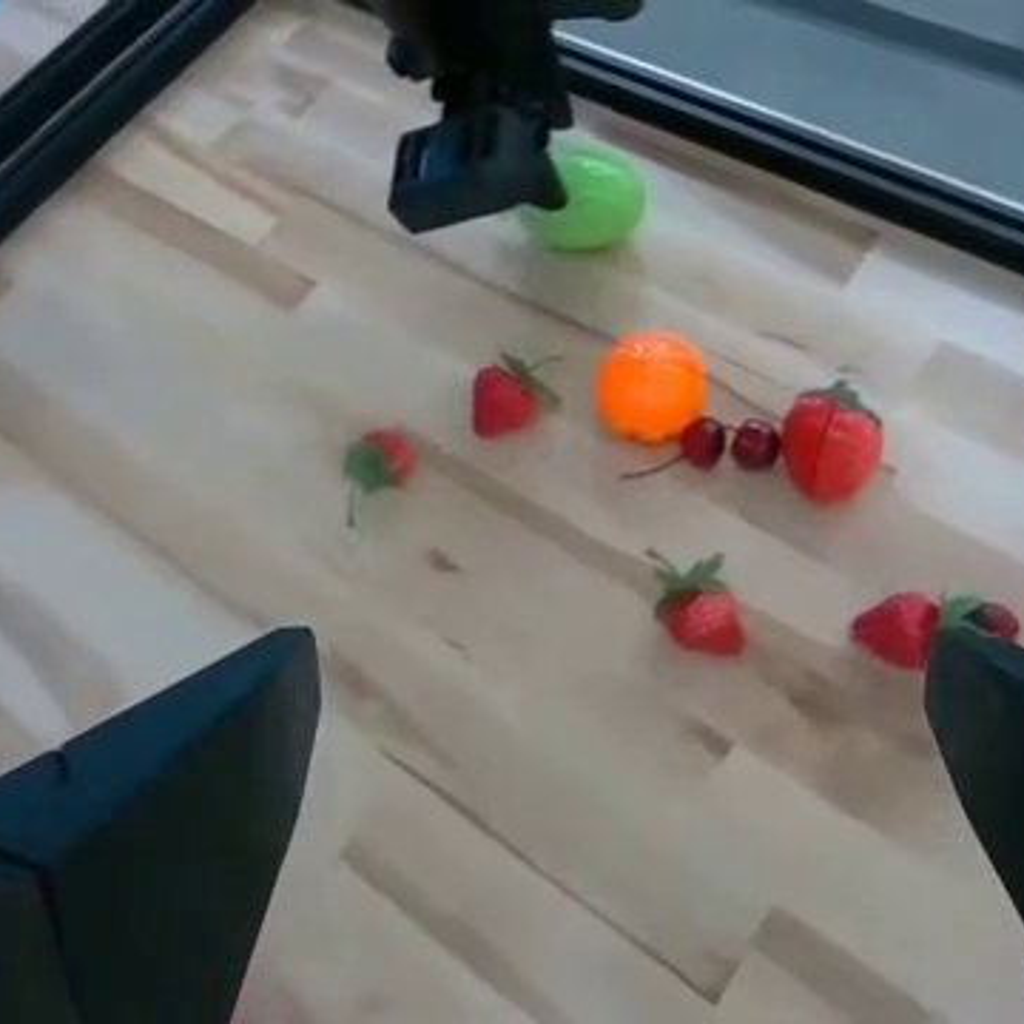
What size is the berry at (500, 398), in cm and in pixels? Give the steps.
Physical size ≈ 3.6 cm
Edges: (473, 412), (539, 379)
Size in the image = sqrt((539 - 473)^2 + (412 - 379)^2) = 74 px
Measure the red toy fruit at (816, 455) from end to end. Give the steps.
Physical size ≈ 4.5 cm
Edges: (791, 481), (865, 407)
Size in the image = sqrt((865 - 791)^2 + (481 - 407)^2) = 105 px
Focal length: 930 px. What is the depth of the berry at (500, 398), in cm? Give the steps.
Depth = focal length * physical size / size in the image = 930 * 3.6 / 74 = 45.2 cm
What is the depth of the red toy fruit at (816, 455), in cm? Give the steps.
Depth = focal length * physical size / size in the image = 930 * 4.5 / 105 = 39.9 cm
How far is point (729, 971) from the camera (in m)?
0.347
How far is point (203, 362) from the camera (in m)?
0.505
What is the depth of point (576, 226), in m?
0.472
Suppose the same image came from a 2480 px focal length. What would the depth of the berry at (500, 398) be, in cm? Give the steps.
Depth = focal length * physical size / size in the image = 2480 * 3.6 / 74 = 120.6 cm
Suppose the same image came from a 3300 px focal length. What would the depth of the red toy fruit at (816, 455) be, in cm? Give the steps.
Depth = focal length * physical size / size in the image = 3300 * 4.5 / 105 = 141.4 cm
